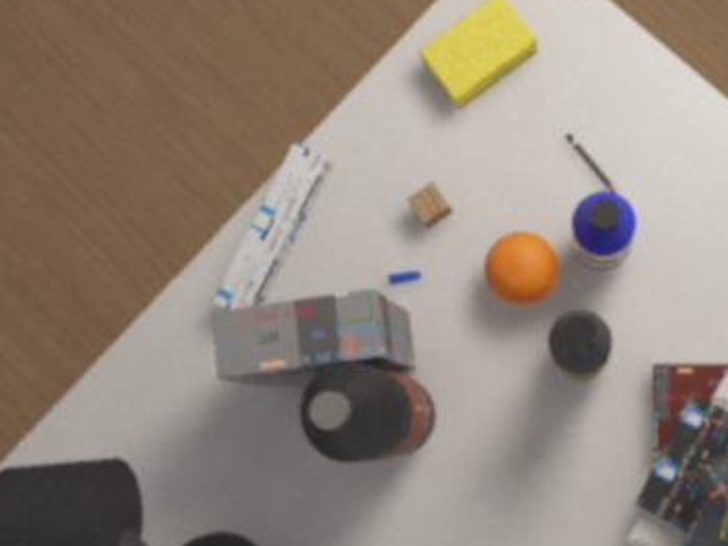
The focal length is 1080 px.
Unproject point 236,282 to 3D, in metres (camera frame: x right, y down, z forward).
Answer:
(-0.138, 0.010, 1.183)

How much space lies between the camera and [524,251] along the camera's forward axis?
1.09 m

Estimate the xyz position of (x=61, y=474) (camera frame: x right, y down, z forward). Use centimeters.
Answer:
(-22.8, 15.3, 82.6)

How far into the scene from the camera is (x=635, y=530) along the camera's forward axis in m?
1.06

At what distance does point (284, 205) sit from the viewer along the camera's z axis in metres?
1.19

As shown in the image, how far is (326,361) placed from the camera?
0.98 meters

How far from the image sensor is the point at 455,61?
3.829ft

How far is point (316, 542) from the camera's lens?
1.16m

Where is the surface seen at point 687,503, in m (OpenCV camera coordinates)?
(0.316, 0.225, 1.036)

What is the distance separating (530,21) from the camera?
3.928 feet

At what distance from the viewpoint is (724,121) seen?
113.8 cm

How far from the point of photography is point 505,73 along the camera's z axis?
46.81 inches
